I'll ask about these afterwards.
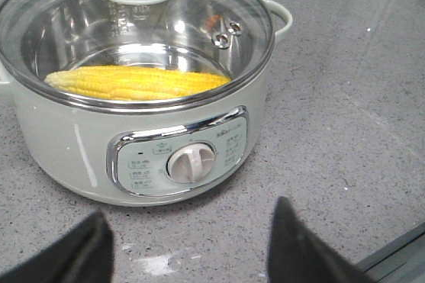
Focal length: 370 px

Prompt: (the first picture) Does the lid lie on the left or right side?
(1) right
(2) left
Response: (2) left

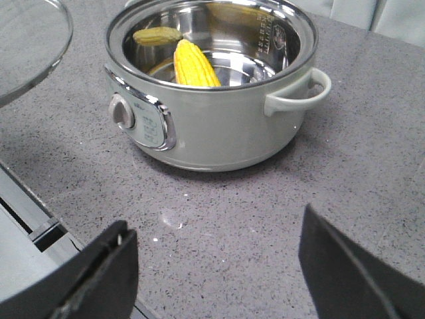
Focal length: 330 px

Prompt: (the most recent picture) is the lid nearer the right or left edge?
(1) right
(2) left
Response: (2) left

